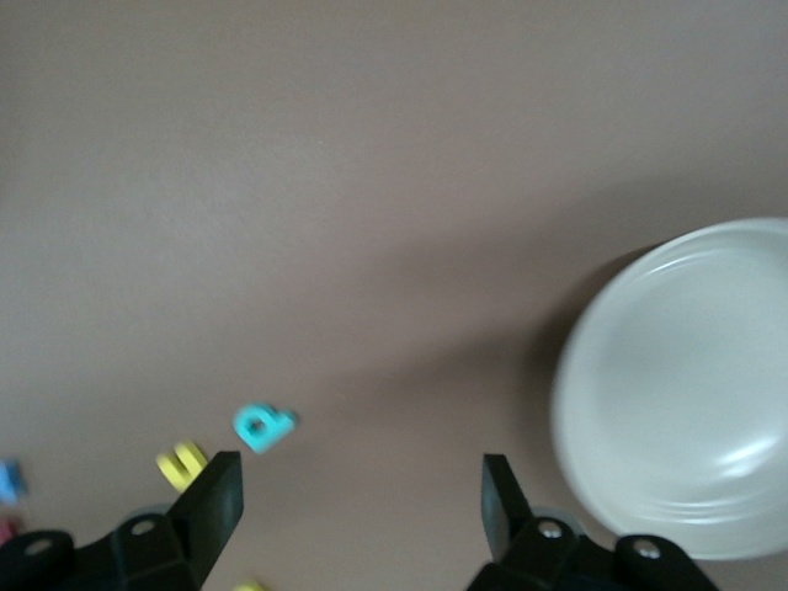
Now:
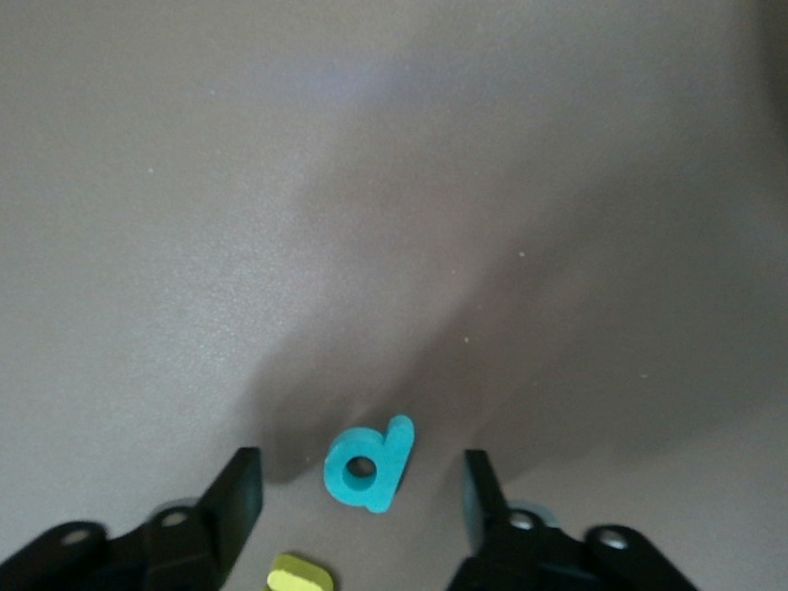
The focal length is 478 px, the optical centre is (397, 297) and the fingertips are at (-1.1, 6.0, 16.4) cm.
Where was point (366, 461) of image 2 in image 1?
[261, 423]
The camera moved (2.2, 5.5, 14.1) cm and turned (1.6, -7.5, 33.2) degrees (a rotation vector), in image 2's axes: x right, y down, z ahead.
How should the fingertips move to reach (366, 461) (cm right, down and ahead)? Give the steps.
In image 1: (261, 423)
Lens distortion: small
Without the rotation = (261, 423) rotated by (-1.6, 7.5, -33.2) degrees = (415, 471)
Disparity in x = 415 - 366 = 49 px
Pixels from centre = 415 - 397 = 18 px
Depth = (focal length · move right - pixels from centre · move ahead) / disparity = (478 · 2.2 - 18 · 14.1) / 49 = (1051.6 - 253.8) / 49 = 797.8 / 49 = 16.3 cm
Right of the camera = (x - centre x) · depth / focal length = (366 - 397) · 16.3 / 478 = -1.1 cm
Down from the camera = (y - centre y) · depth / focal length = (461 - 297) · 16.3 / 478 = 5.6 cm
Offset = (right, down, depth) - fingertips = (-1.1, 5.6, 16.3) - (-1.1, 6.0, 16.4) = (0.0, -0.4, -0.1) cm
Between the fingers? yes
